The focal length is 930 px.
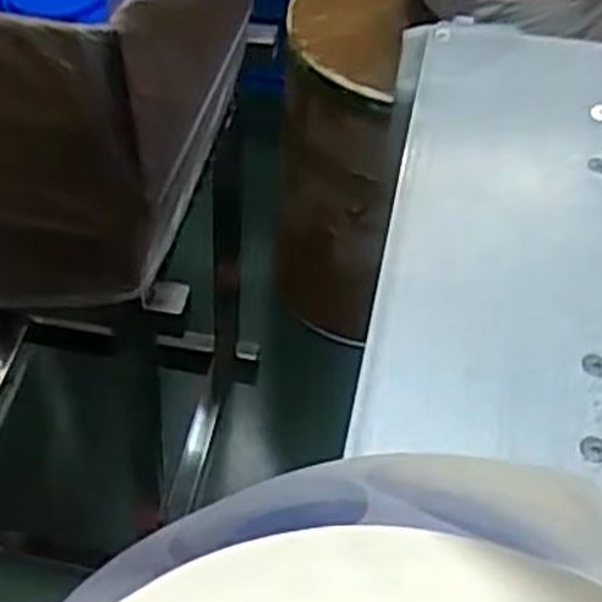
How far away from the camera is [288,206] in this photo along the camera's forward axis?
1.551m

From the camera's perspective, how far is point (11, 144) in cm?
72.7

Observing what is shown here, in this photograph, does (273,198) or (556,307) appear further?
(273,198)

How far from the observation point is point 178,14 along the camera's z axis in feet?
2.483

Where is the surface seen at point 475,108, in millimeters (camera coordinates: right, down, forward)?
(102, -114, 591)

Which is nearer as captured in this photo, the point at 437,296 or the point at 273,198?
the point at 437,296

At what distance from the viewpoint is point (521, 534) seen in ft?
1.062

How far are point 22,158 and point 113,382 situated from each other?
974 millimetres

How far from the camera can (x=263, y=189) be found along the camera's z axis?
1616 millimetres

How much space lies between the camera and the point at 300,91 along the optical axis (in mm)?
1412

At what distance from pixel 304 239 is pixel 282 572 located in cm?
124.7

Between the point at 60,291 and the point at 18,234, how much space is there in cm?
6.9

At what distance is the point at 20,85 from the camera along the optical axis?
0.682 metres

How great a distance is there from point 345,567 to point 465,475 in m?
0.052

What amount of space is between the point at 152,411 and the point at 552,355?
1.327 m

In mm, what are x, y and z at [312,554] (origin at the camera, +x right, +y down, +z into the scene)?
(4, 89, 320)

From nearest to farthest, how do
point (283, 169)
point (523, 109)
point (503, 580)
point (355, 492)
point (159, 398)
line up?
1. point (503, 580)
2. point (355, 492)
3. point (523, 109)
4. point (283, 169)
5. point (159, 398)

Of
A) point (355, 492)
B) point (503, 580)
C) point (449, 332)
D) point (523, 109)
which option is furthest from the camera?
point (523, 109)

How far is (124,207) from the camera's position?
752 millimetres

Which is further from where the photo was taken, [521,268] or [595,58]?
[595,58]

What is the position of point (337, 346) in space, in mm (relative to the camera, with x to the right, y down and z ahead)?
(60, 82, 1631)

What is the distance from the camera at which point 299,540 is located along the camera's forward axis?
323mm

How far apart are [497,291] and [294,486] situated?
0.197m
